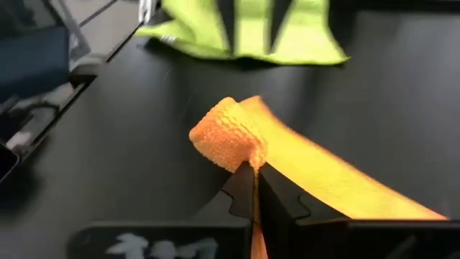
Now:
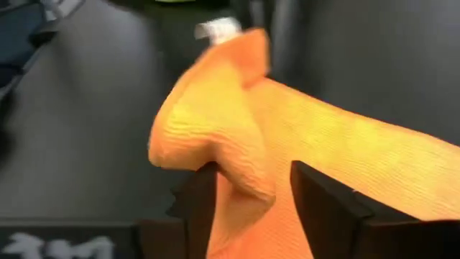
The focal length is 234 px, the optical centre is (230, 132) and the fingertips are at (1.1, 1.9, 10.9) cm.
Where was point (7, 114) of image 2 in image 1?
[38, 157]
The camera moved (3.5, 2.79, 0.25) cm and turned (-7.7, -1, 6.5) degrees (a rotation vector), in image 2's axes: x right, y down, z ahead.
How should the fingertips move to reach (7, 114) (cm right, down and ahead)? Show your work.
In image 1: (38, 157)
Lens distortion: small
With the camera's turn undone = (38, 157) rotated by (7.7, 1, -6.5) degrees = (49, 146)
Shift in x = 49 - 7 = 42 px
Pixels from centre = 49 - 230 = -181 px
Depth = (focal length × move right - pixels from centre × move ahead) / shift = (234 × 3.5 - (-181) × 0.25) / 42 = (819 - (-45.25)) / 42 = 864.25 / 42 = 20.6 cm
Right of the camera ≈ -19.9 cm
Down from the camera ≈ -1.6 cm
From the fingertips = (right, down, depth) - fingertips = (-19.9, -1.6, 20.6) - (1.1, 1.9, 10.9) = (-21.0, -3.5, 9.7) cm
If I closed now, would that point be between the fingertips? no
